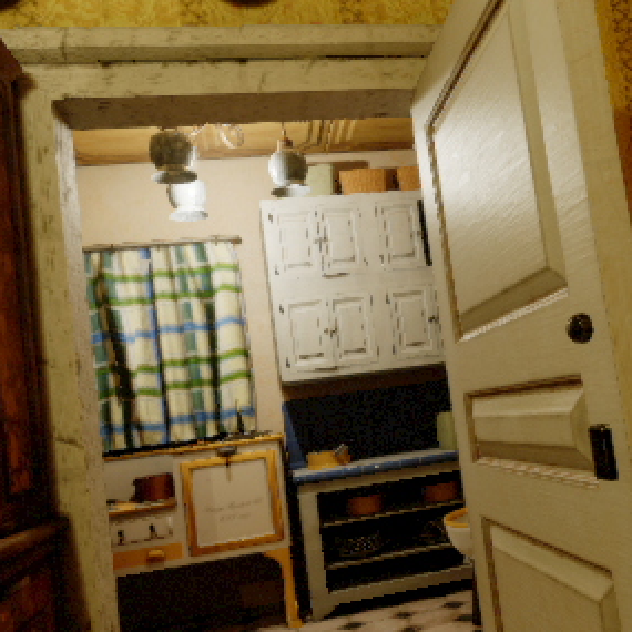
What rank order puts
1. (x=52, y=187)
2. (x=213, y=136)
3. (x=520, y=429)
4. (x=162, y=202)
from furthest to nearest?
1. (x=162, y=202)
2. (x=213, y=136)
3. (x=52, y=187)
4. (x=520, y=429)

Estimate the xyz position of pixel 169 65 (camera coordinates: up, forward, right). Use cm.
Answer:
(74, 223, -41)

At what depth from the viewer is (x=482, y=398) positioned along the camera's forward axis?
1972 mm

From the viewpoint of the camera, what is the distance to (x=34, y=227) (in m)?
2.13

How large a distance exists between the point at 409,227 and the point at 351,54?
2.26 metres

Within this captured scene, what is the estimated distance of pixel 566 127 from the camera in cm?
123

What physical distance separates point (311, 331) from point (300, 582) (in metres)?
1.64

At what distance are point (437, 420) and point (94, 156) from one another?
2.73m

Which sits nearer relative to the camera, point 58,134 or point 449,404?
point 58,134

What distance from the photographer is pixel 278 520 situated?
3990 mm

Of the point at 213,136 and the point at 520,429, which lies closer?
the point at 520,429

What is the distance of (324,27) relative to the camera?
2239mm

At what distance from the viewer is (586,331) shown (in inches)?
47.3

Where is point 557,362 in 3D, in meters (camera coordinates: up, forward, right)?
(-0.09, 1.37, 0.49)

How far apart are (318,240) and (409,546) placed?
194 centimetres

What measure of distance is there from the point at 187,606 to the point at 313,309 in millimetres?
2004

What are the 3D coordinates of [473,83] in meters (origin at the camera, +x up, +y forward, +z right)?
(0.57, 1.71, 0.39)

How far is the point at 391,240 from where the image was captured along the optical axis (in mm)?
4449

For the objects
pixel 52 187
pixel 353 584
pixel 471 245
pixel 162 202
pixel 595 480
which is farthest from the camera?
pixel 162 202

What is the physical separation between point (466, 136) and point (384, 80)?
57 centimetres

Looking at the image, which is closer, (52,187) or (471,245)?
(471,245)

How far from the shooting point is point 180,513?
3989 millimetres

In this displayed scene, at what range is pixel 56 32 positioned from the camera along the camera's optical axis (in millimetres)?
2181
